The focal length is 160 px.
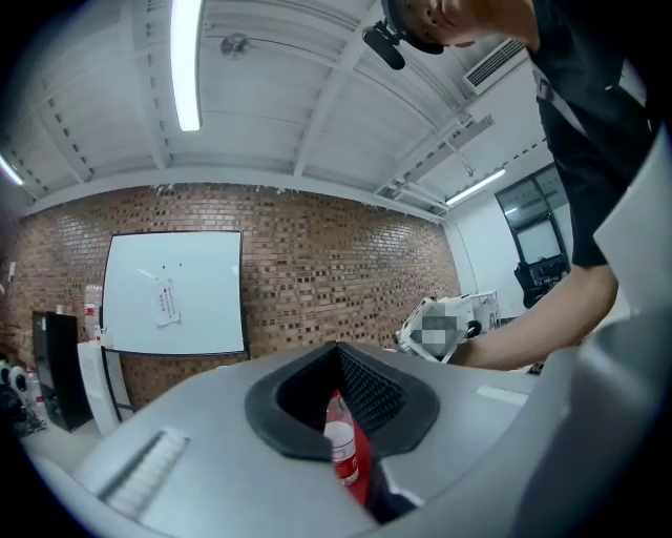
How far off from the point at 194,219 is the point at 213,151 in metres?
0.99

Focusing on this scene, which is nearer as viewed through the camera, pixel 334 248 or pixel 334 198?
pixel 334 248

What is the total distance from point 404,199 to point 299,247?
2.66m

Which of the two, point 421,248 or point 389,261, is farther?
point 421,248

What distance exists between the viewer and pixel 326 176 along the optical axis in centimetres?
232.4

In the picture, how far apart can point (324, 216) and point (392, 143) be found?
1432 millimetres

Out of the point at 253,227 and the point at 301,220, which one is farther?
the point at 301,220

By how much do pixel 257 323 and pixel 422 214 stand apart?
11.731 ft

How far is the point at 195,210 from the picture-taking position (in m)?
1.27

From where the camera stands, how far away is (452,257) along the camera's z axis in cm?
340.0

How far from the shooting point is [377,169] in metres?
2.31

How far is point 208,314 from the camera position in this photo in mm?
901

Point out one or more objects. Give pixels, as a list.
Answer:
- bottle (341, 447)

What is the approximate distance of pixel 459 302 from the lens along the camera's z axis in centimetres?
210.6

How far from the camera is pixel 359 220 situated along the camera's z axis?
225.8 cm

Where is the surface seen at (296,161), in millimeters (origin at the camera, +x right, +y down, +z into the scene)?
(-520, -1379, 1815)

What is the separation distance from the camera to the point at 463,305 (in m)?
2.13

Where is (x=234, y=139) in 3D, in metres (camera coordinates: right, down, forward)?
(-1.204, -1.511, 1.378)
